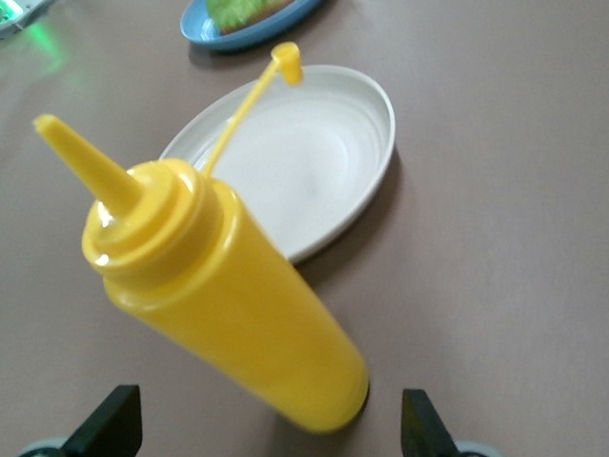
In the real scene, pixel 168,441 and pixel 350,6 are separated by 421mm, point to point.
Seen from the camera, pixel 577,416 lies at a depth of 179mm.
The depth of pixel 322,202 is 299mm.
